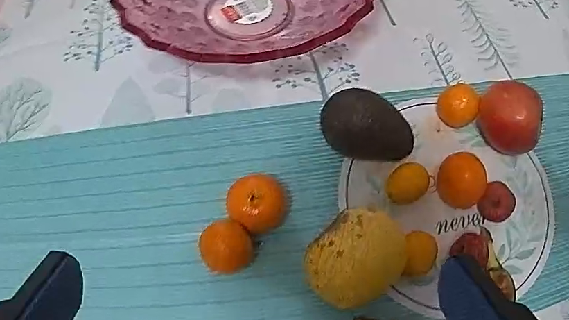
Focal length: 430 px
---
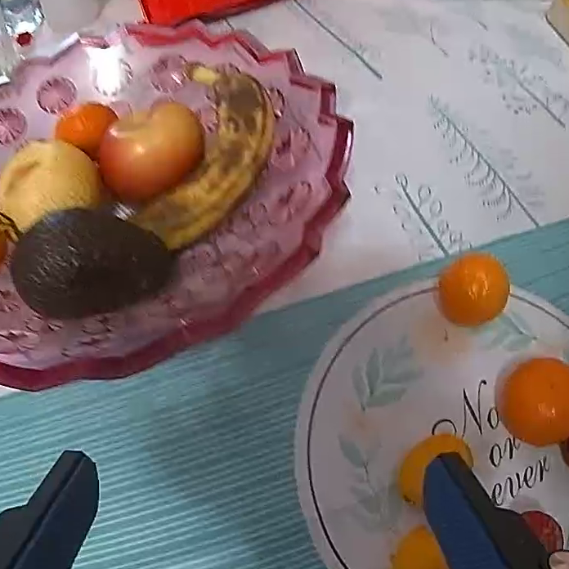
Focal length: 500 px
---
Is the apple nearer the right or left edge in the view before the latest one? right
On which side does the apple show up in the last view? left
